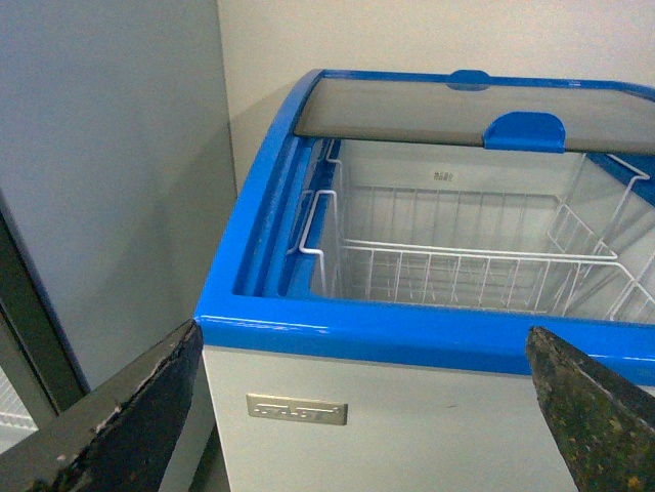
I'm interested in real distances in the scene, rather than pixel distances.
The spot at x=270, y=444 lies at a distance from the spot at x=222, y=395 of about 5.8 centimeters.
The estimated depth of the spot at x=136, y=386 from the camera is 7.3 centimeters.
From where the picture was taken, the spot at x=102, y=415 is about 6.6 centimeters away.
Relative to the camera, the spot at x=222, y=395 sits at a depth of 27.2 centimeters.
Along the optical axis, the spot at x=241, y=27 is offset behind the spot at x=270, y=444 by 43.3 centimeters.
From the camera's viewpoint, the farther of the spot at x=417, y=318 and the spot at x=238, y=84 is the spot at x=238, y=84.
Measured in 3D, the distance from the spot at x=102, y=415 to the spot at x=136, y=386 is 0.7 centimeters.
